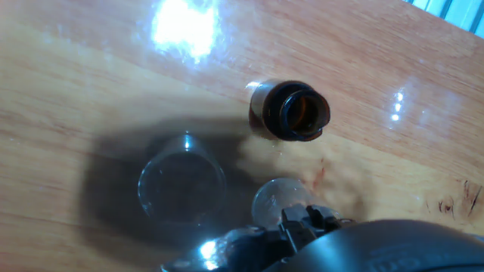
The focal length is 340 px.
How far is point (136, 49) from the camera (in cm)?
34.2
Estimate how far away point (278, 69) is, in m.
0.371
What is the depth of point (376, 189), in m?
0.419
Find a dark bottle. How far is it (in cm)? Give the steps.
Location: (290, 109)
Edge pixels: (288, 140), (291, 81)
Apparent size = sqrt((291 - 288)^2 + (140 - 81)^2) = 59 px
Actual size ≈ 5.3 cm
Depth = focal length * actual size / apparent size = 340 * 5.3 / 59 = 30.5 cm
